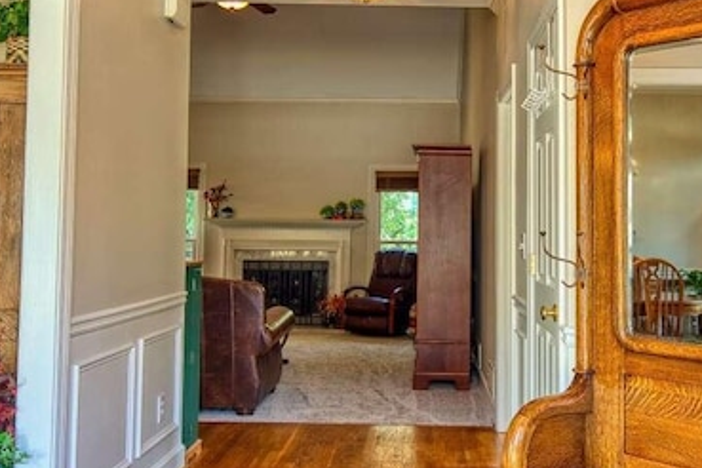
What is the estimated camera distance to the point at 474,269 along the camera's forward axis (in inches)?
287

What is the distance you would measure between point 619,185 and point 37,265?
1.92m

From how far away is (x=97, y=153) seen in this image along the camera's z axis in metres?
2.99

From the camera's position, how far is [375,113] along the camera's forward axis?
984 centimetres

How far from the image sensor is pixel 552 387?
110 inches

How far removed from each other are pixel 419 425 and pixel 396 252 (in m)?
4.73

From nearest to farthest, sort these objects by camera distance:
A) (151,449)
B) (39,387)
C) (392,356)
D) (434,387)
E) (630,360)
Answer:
(630,360), (39,387), (151,449), (434,387), (392,356)

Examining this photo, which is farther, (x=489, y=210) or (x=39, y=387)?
(x=489, y=210)

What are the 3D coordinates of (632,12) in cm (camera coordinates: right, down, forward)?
(67, -52, 174)

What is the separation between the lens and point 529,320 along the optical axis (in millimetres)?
3553

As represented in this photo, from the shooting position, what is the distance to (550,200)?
281cm

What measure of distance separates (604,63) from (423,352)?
14.6ft

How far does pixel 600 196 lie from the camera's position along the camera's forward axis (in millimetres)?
1831

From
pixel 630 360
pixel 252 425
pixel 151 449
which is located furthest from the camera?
pixel 252 425

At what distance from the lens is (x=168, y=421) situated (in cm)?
390

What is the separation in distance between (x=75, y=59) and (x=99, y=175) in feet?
1.57

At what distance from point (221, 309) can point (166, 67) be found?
2.00 m

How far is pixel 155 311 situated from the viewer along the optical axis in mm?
3659

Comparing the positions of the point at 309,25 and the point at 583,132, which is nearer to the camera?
the point at 583,132

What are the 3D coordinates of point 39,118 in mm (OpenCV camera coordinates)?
(-1060, -397, 2668)

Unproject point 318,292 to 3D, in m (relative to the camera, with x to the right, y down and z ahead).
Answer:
(-0.41, 0.74, 10.10)

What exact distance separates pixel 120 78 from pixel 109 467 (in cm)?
156

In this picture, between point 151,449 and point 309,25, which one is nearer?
point 151,449
